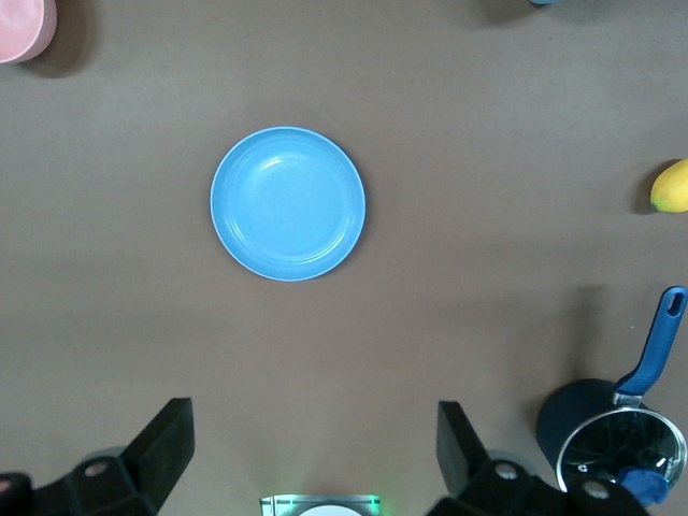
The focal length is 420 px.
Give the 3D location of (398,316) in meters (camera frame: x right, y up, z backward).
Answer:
(0.074, -0.082, -0.599)

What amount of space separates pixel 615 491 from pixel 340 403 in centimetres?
57.2

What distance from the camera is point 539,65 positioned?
1.683 ft

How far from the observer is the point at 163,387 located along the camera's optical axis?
630mm

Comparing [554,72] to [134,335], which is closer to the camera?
[554,72]

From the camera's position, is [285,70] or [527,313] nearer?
[285,70]

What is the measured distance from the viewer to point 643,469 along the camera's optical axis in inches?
21.63

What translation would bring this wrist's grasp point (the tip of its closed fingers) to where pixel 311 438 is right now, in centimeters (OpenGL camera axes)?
(-4.5, -22.1, -48.8)

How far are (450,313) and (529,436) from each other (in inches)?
9.83

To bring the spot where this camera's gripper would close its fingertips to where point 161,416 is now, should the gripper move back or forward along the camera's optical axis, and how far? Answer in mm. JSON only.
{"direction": "back", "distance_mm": 31}

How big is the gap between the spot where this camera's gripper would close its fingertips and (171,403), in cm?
5.5

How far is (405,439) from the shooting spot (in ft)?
2.14

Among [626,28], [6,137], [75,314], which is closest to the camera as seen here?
[626,28]

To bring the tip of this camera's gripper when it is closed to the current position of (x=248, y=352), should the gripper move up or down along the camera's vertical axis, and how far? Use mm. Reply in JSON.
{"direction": "down", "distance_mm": 77}

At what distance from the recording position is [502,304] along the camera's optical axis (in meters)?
0.59

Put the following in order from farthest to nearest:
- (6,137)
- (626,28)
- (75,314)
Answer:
(75,314) > (6,137) > (626,28)

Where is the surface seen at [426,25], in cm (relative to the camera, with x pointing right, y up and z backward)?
(9.7, 28.5, -50.2)

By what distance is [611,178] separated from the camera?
547 millimetres

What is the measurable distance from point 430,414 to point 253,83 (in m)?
0.54

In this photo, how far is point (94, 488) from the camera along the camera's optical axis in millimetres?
98

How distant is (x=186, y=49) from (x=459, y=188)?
1.272 ft

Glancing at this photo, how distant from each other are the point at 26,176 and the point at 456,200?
0.58 metres

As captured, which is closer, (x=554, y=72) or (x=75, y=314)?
(x=554, y=72)

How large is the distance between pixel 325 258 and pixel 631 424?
19.22 inches

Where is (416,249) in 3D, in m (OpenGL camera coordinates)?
(0.096, 0.013, -0.574)

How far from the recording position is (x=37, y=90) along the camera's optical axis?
52.4 centimetres

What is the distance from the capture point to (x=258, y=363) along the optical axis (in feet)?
2.03
